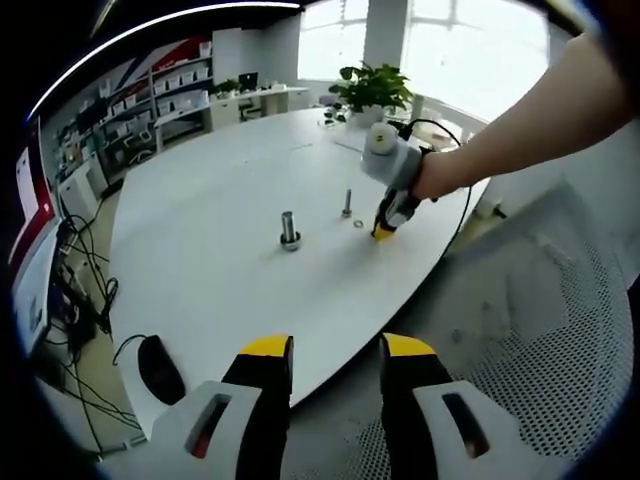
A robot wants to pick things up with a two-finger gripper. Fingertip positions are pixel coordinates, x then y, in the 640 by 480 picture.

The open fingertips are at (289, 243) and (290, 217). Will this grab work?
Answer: Yes

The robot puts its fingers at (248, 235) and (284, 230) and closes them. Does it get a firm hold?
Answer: No

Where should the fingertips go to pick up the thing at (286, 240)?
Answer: [[270, 232], [307, 228]]

